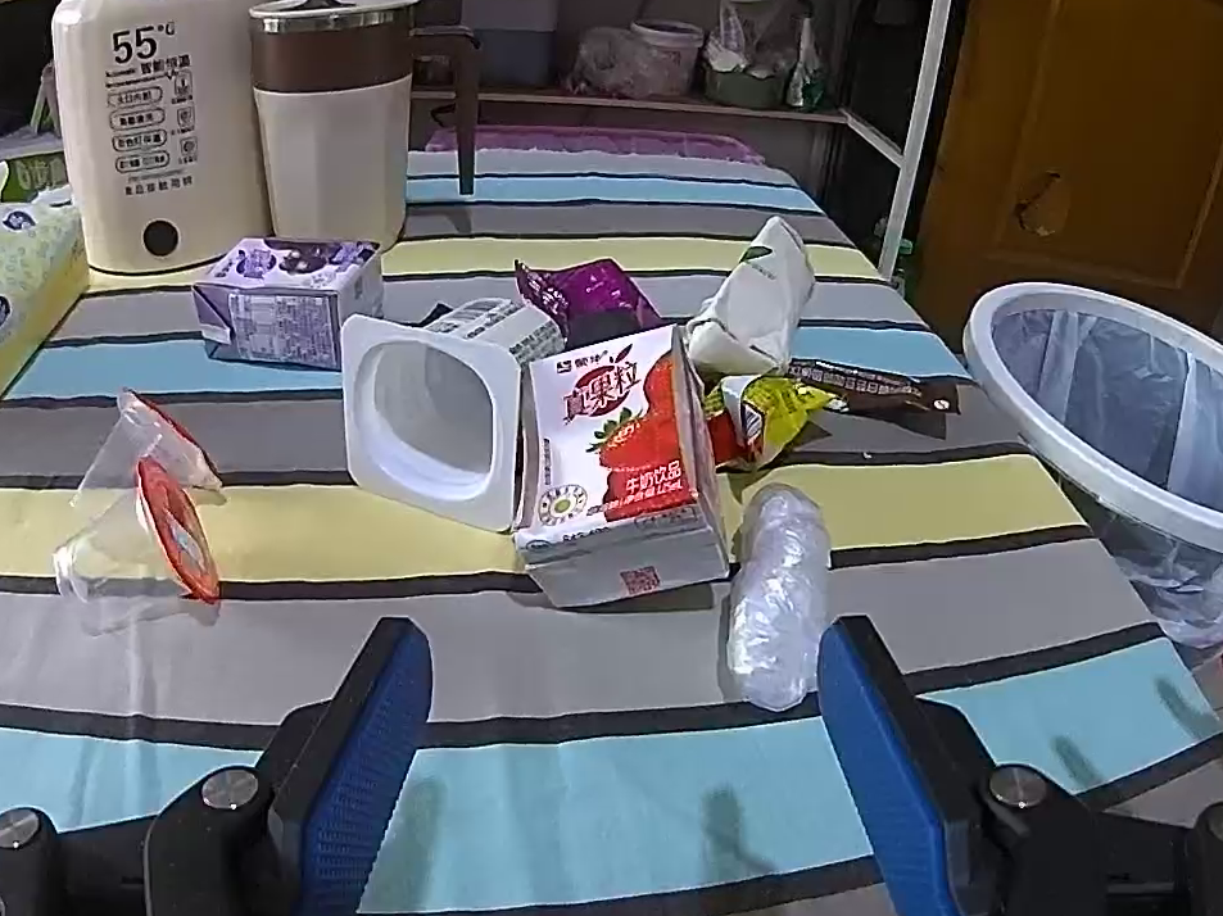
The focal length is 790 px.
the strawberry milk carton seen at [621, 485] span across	2.1 inches.
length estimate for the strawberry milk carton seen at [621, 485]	3.1 inches.
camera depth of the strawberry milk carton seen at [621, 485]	8.2 inches.
